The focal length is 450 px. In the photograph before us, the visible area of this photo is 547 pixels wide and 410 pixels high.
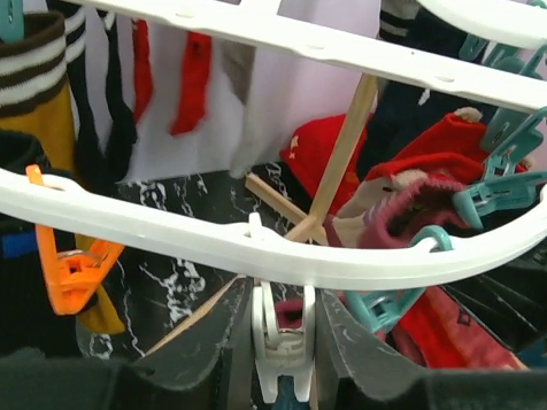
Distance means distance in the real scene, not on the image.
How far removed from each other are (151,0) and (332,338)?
0.623 feet

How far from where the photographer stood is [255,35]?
0.695 ft

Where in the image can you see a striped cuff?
(33, 94)

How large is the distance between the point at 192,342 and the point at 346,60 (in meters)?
0.157

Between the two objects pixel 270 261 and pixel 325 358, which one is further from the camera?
pixel 270 261

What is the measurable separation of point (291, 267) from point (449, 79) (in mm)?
129

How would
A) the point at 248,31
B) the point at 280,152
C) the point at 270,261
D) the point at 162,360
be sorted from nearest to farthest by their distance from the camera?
1. the point at 162,360
2. the point at 270,261
3. the point at 248,31
4. the point at 280,152

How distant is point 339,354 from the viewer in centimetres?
8.3

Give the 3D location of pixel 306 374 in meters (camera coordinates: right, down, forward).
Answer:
(0.010, 0.051, 0.130)

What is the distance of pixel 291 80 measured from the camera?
692 millimetres

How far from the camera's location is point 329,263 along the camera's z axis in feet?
0.431

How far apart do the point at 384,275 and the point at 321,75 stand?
61.1 centimetres

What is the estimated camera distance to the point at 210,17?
8.50 inches

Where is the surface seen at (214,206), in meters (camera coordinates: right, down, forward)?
(-0.094, 0.003, 0.720)

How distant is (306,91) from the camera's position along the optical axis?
2.358ft

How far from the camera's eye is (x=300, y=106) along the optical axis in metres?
0.737

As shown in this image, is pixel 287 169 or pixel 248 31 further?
pixel 287 169

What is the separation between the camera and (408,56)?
208 mm
